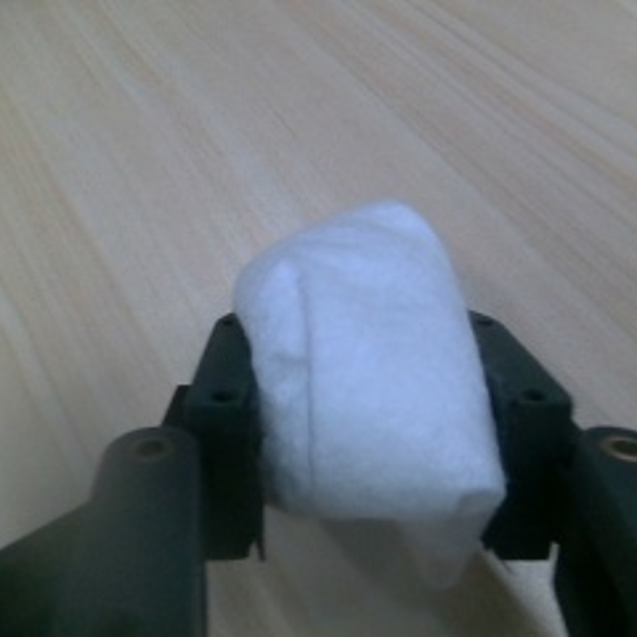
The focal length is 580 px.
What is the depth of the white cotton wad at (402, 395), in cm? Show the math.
Physical span ≈ 3.0 cm
Opposite edges: (263, 424), (482, 380)
Span in the image = √((482 - 263)² + (424 - 380)²) = 223 px
Depth = focal length × physical span / span in the image = 580 × 3.0 / 223 = 7.8 cm
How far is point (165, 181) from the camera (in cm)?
14.7
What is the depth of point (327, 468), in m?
0.073
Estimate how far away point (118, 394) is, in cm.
12.2
